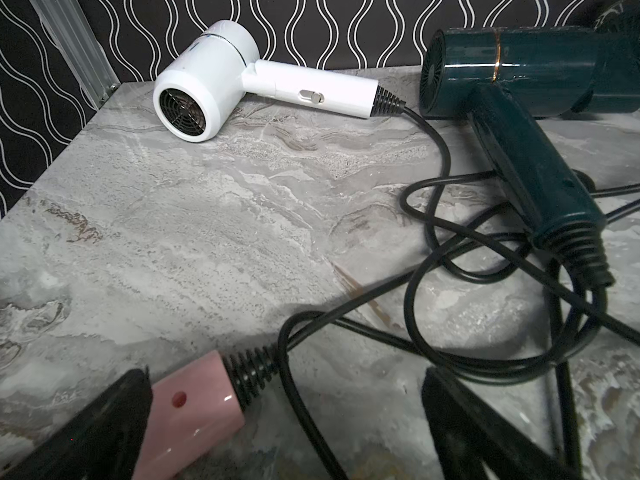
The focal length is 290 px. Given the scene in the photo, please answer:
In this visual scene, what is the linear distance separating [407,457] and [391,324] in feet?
0.18

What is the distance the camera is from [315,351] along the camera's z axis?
159 millimetres

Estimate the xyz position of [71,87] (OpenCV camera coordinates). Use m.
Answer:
(-0.289, -0.165, 0.295)

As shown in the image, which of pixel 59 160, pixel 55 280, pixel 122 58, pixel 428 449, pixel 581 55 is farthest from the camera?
pixel 122 58

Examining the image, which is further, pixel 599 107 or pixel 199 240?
pixel 599 107

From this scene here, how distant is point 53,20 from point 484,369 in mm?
477

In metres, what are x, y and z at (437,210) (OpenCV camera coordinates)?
(0.083, -0.021, 0.218)

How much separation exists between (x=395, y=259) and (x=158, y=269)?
15.6 centimetres

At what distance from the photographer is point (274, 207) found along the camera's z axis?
21.9 centimetres

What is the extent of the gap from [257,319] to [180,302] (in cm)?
5.0

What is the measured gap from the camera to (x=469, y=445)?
0.289 feet

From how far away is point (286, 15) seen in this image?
343mm

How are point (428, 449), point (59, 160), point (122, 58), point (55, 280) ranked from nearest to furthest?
1. point (428, 449)
2. point (55, 280)
3. point (59, 160)
4. point (122, 58)

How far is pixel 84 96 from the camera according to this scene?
31.1cm

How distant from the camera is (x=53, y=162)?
266mm

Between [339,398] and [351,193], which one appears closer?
[339,398]

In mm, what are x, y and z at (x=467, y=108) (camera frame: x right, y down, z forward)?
(118, -102, 246)

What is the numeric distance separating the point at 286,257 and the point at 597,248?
161mm

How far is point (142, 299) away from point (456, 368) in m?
0.18

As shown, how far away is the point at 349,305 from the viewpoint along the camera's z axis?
0.17 meters

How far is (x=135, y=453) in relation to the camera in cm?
8.5

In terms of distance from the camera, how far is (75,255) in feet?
0.63

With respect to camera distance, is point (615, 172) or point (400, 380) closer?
point (400, 380)
